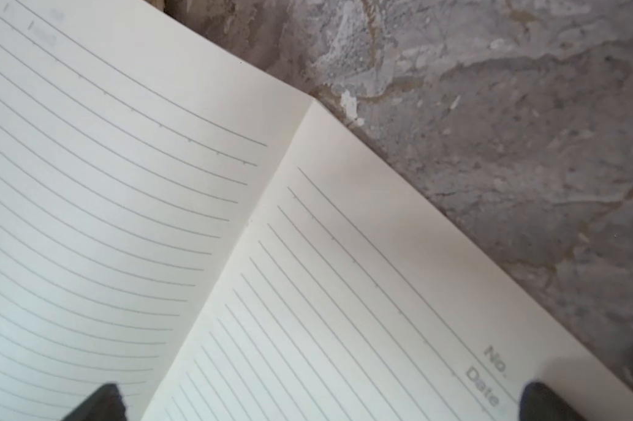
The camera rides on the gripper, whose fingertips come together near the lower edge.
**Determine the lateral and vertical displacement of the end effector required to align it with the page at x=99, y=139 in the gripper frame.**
Left by 81 millimeters / up by 34 millimeters

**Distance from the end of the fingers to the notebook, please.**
97 millimeters

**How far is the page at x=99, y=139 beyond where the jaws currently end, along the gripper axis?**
71 millimeters

